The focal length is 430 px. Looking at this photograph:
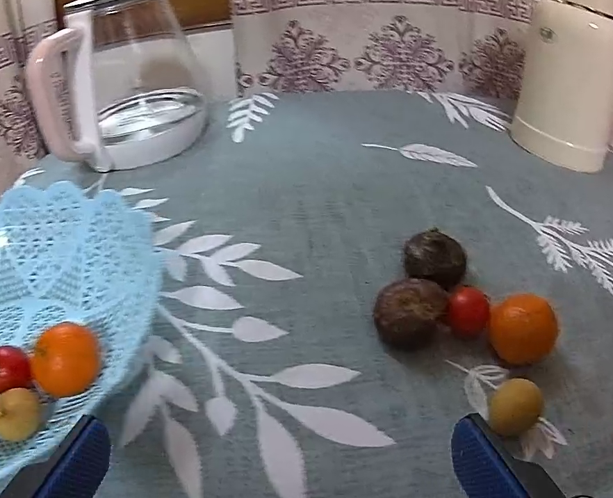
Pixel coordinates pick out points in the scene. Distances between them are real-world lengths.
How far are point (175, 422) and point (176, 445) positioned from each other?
0.042 feet

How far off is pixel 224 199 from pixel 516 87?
0.55 meters

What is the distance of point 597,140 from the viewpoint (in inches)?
15.54

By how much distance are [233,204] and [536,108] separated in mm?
352

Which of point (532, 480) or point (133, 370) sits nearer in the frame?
point (532, 480)

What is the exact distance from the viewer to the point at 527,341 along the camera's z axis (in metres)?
0.19

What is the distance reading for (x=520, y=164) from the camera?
40.4 centimetres

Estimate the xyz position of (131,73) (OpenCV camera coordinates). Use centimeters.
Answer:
(-18.1, -19.2, 40.2)

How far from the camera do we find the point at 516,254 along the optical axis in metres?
0.28

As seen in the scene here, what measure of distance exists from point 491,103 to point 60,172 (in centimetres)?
56.4

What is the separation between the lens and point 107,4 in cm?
32.6

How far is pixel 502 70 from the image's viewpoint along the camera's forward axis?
618 mm

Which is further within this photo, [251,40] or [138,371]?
[251,40]

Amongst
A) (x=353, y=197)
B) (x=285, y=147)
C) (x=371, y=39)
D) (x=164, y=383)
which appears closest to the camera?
(x=164, y=383)

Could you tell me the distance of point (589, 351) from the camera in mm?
210

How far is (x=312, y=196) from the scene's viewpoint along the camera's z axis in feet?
1.12

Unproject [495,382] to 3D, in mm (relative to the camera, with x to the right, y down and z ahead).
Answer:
(100, 67, 200)

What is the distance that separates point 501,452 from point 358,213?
247mm

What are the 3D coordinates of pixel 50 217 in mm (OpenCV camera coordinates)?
(-176, -26, 259)

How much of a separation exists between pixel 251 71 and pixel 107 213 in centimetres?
38.3

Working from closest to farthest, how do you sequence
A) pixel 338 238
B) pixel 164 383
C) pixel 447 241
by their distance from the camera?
pixel 164 383 → pixel 447 241 → pixel 338 238

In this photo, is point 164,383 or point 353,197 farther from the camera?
point 353,197

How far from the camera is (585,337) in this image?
21.9 centimetres
